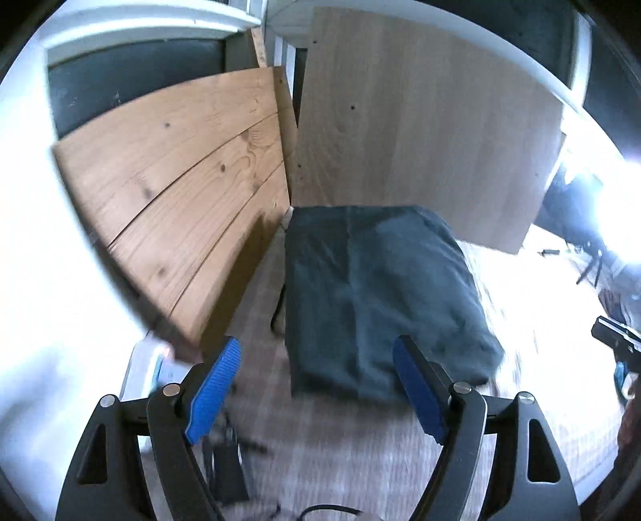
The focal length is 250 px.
Depth reading at the surface at [426, 324], in centimeters?
Answer:
23.6
Does the surface at [415, 435] lie beyond 50 cm of the camera?
Answer:
No
Which is closest to the camera between the surface at [182, 249] and the surface at [470, 122]?
Answer:
surface at [182, 249]
I want to know how far the surface at [182, 249] is from the surface at [470, 122]. Use centimeters.
Answer:
48.2
When you look at this photo, can you tell me which of the two, the surface at [487, 158] or the surface at [165, 289], is positioned farther away from the camera that took it?
Answer:
surface at [487, 158]
What's the camera's distance to the surface at [459, 89], in centimeters?
Answer:
28.1
